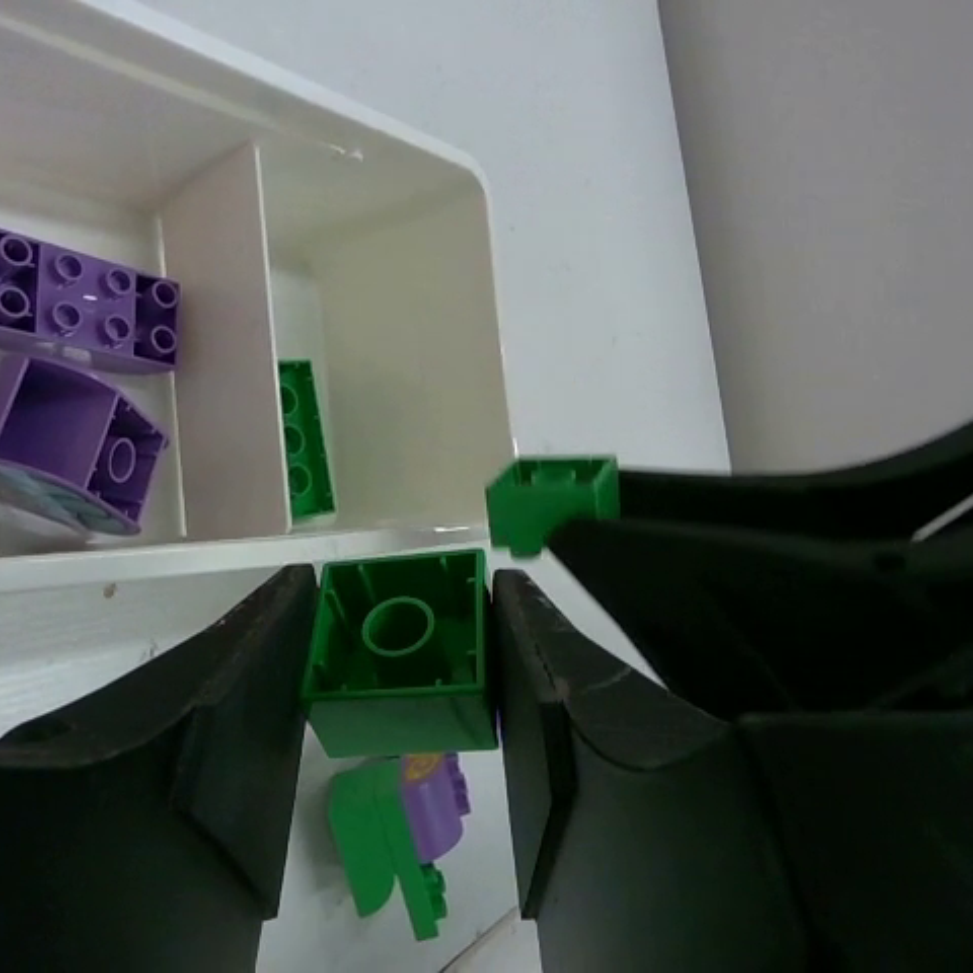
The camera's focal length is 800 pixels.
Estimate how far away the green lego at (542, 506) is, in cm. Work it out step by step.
True size ≈ 3.7 cm
Opposite edges: (487, 509), (619, 503)
Size in the image = √((619 − 487)² + (509 − 503)²) = 132 px
Distance from the camera = focal length × true size ÷ size in the image = 800 × 3.7 ÷ 132 = 22.4 cm
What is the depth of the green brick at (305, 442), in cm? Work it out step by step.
True size ≈ 6.4 cm
Opposite edges: (297, 359), (313, 516)
Size in the image = √((313 − 297)² + (516 − 359)²) = 158 px
Distance from the camera = focal length × true size ÷ size in the image = 800 × 6.4 ÷ 158 = 32.4 cm
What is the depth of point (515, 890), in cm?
41.3
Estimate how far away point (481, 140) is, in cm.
45.8
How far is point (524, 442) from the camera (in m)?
0.458
